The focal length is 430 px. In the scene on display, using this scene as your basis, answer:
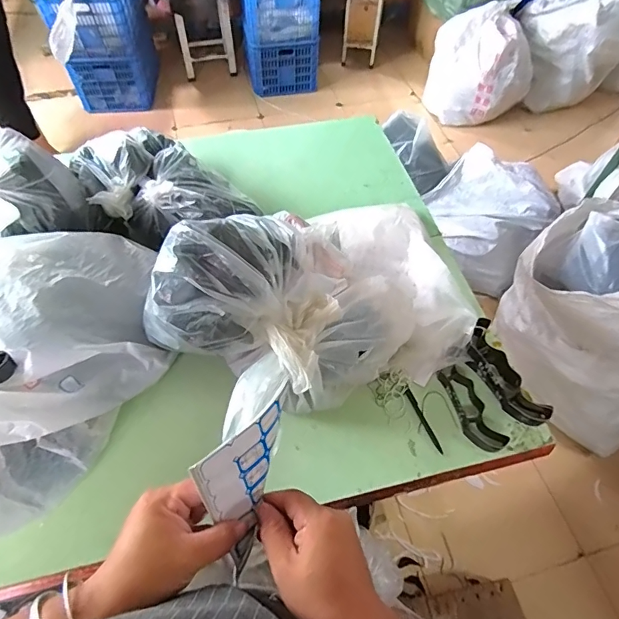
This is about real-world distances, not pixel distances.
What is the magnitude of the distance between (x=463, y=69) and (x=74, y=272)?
2272mm

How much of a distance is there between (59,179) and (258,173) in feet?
1.757

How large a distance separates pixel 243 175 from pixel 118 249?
49.5 cm

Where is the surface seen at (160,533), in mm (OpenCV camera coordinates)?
(-112, 168, 324)

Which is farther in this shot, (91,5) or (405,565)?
(91,5)

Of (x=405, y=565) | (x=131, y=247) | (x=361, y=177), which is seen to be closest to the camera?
(x=131, y=247)

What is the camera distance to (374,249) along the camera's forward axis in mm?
984

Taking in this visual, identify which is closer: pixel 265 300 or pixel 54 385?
pixel 265 300

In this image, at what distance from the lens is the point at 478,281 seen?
1791 millimetres

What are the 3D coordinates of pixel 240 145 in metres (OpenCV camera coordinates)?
(-0.200, -0.474, 1.252)

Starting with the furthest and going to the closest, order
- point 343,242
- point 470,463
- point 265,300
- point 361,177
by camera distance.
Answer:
point 361,177, point 343,242, point 470,463, point 265,300

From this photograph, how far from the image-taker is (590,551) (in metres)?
1.389

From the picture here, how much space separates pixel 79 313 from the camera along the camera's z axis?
0.706m

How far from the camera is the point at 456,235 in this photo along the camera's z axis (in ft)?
5.824

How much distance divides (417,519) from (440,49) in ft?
7.632

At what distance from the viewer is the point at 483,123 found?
246.1 centimetres

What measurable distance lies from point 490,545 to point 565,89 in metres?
2.325

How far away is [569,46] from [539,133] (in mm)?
419

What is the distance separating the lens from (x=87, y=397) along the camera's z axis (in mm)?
671

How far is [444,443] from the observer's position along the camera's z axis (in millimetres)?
779

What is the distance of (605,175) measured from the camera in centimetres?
172.8

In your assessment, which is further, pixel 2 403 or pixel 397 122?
pixel 397 122

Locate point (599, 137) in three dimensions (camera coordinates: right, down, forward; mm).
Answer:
(1364, -811, 2034)
